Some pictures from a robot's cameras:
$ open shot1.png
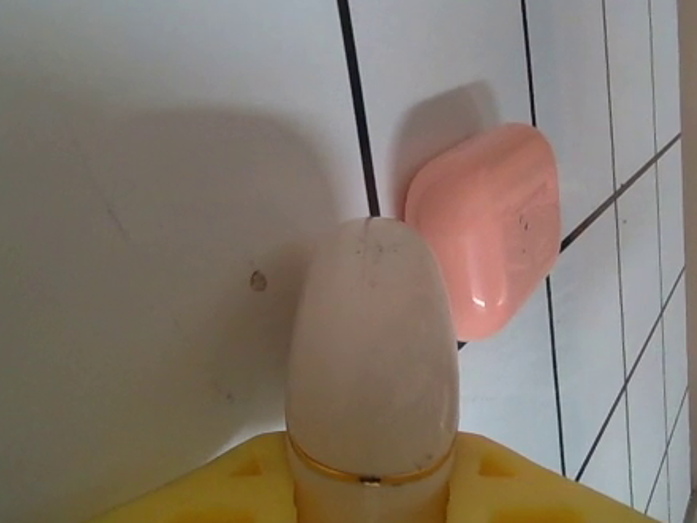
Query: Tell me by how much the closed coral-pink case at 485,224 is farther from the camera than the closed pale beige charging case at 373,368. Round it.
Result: 2in
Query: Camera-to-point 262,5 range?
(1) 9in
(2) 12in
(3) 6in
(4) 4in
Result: (4) 4in
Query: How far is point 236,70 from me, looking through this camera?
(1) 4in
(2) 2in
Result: (1) 4in
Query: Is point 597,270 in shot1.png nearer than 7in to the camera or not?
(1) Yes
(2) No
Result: (2) No
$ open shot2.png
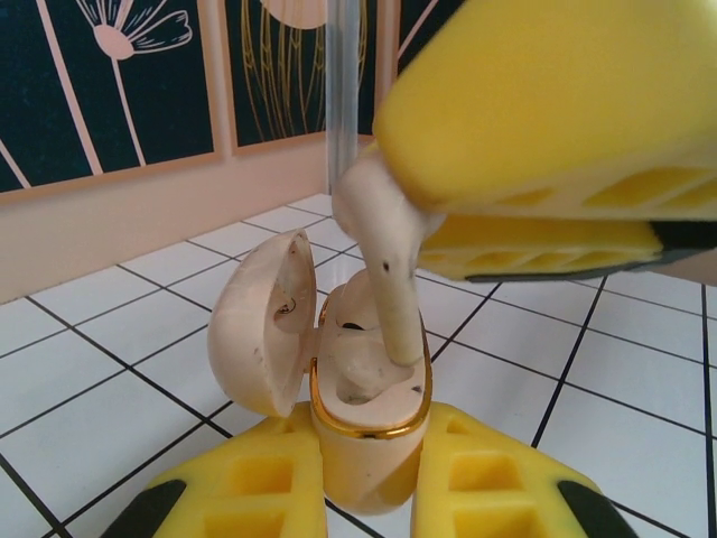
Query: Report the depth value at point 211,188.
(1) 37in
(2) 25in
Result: (2) 25in
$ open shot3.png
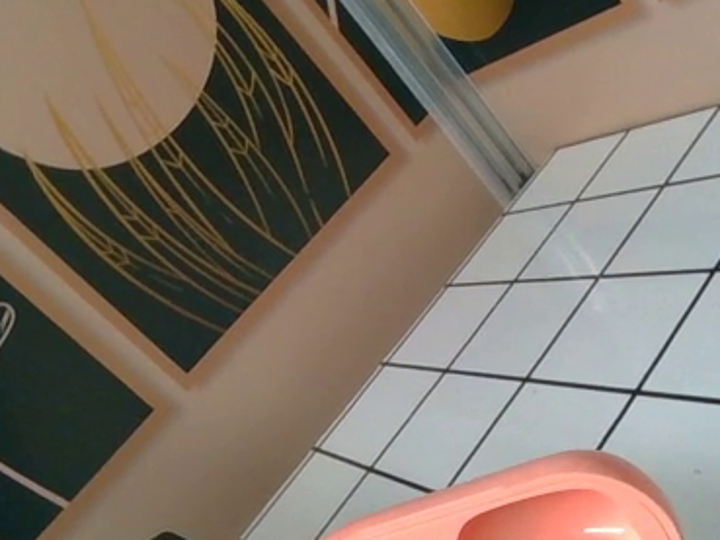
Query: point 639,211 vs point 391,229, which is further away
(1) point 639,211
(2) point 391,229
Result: (2) point 391,229
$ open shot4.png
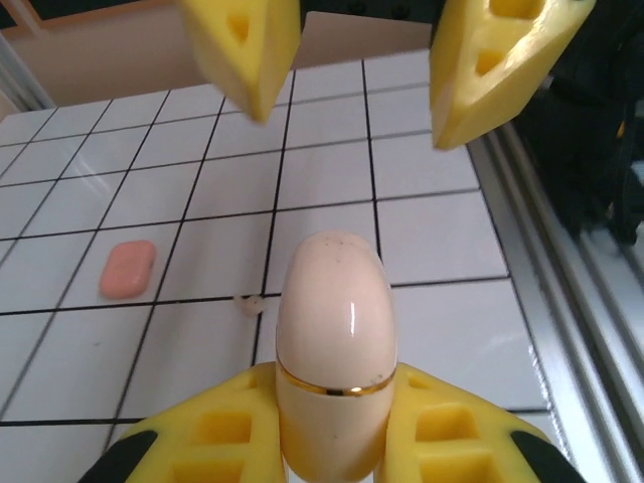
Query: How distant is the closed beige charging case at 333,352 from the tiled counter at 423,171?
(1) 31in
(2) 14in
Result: (2) 14in
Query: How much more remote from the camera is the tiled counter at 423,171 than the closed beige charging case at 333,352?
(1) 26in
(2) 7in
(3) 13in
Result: (3) 13in
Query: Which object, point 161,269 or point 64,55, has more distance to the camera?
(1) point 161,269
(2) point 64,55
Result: (2) point 64,55
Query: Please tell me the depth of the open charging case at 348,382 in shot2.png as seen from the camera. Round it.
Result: 3in
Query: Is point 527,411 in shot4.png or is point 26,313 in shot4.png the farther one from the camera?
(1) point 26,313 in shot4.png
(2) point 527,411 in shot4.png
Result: (1) point 26,313 in shot4.png
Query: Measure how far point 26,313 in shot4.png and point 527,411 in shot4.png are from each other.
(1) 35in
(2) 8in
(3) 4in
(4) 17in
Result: (4) 17in
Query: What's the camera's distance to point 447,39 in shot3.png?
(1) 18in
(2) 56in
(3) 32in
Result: (3) 32in
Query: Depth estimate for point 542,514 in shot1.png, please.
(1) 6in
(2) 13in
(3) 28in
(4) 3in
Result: (4) 3in
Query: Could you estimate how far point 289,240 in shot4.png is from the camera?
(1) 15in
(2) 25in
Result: (1) 15in
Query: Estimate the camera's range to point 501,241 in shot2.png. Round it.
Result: 3in
